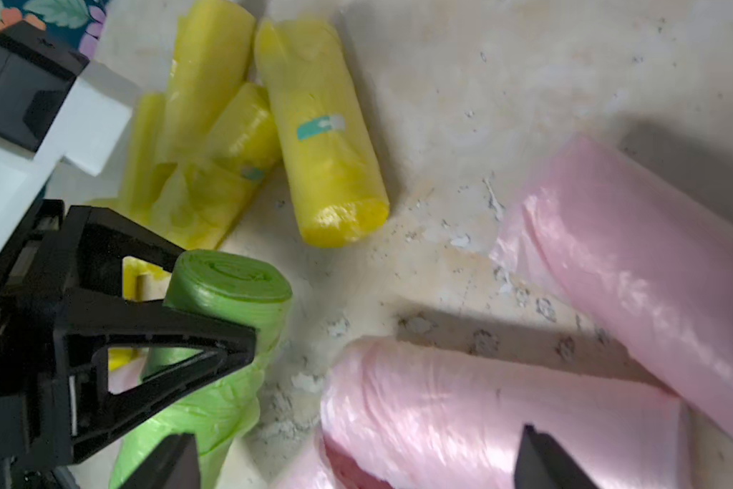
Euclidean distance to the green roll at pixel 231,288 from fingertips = 121 millimetres
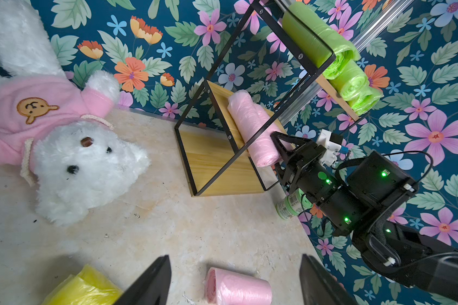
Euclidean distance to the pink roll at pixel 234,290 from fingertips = 283 millimetres
